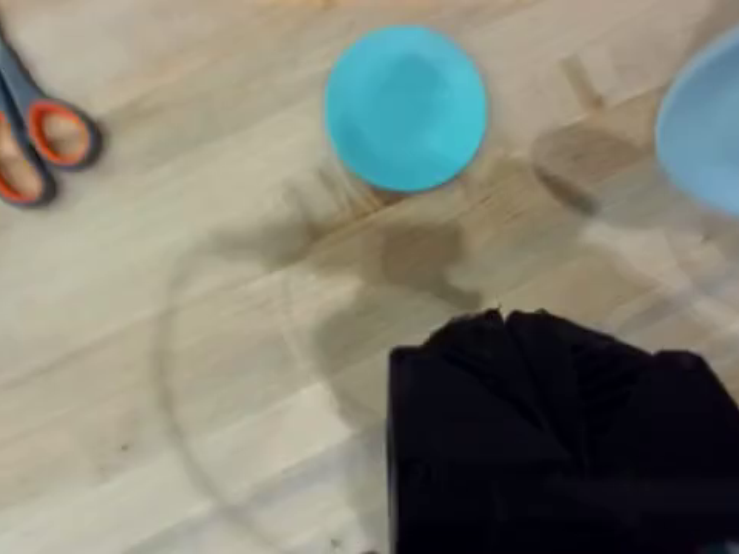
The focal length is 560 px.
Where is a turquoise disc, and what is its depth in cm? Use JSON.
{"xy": [405, 106], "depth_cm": 39.9}
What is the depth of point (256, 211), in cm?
39.5
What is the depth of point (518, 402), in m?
0.152
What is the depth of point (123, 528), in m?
0.390
